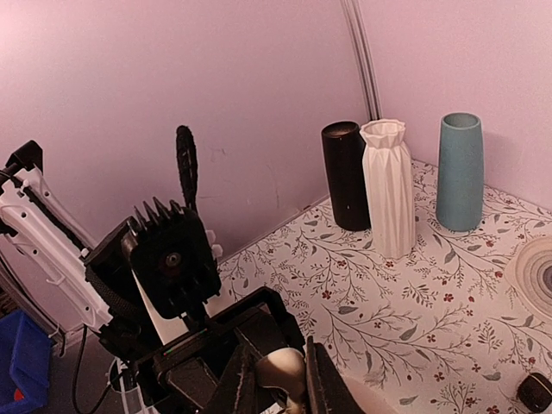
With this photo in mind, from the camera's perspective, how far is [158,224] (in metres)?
0.112

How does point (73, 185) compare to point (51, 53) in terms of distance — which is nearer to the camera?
point (51, 53)

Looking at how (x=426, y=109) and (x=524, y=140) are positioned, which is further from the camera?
(x=426, y=109)

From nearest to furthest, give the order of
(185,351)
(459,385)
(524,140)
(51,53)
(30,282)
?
(185,351) → (459,385) → (51,53) → (524,140) → (30,282)

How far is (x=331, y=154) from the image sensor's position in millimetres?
521

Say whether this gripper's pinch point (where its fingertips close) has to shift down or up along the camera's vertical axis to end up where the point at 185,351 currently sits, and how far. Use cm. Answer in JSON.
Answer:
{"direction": "down", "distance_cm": 2.4}

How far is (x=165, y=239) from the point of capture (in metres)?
0.113

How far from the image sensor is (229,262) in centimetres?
63.6

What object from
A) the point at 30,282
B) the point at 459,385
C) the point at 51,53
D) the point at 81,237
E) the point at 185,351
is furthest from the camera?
the point at 30,282

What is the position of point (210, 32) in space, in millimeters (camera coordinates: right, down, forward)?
(-136, -354, 523)

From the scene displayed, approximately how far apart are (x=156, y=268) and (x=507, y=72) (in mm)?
630

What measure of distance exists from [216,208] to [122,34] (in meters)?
0.432

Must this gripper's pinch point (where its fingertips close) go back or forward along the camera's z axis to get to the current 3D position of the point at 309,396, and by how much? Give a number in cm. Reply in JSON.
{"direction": "back", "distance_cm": 2.9}

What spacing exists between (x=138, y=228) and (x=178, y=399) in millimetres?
88

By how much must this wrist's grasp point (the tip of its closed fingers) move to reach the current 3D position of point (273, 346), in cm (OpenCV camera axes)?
(-0.3, 1.8, 4.1)

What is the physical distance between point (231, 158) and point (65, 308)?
548mm

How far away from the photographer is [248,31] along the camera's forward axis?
22.04 inches

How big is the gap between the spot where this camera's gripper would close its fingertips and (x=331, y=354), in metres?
0.353

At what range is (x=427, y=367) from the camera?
32.4 cm

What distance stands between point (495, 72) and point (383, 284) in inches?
18.28

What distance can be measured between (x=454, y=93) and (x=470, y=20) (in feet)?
0.567

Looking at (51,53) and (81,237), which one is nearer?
(81,237)

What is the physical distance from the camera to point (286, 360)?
8.1 cm

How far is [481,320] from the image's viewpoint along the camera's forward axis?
1.127 ft

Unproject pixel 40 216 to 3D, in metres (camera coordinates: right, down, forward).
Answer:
(-0.238, 0.012, 0.229)

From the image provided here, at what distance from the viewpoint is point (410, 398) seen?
0.977 feet

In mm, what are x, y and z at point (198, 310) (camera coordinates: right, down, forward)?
(-41, 55, 144)
